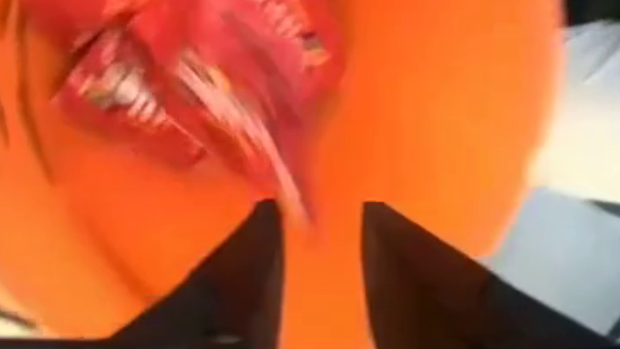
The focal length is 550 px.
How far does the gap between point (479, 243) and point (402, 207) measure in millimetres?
32

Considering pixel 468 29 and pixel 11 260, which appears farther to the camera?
pixel 468 29

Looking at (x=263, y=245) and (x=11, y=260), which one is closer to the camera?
(x=263, y=245)

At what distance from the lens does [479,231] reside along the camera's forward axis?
0.195 meters

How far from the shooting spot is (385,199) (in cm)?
22.1

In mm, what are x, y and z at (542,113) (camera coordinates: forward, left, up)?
(182, -73, 20)

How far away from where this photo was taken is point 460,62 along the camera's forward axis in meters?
0.200

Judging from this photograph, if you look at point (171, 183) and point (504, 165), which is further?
point (171, 183)

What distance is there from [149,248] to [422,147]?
11.2 centimetres

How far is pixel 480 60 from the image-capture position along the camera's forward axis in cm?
19.3

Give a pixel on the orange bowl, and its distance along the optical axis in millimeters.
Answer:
(450, 76), 204 millimeters

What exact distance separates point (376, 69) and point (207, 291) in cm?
17.5

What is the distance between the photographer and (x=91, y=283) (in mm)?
178

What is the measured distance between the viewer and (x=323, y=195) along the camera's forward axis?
0.233m

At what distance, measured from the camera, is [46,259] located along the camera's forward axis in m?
0.168

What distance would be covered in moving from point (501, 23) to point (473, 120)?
1.36 inches

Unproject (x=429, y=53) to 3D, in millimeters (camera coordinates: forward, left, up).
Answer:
(208, -44, 45)

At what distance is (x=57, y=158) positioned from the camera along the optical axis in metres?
0.195
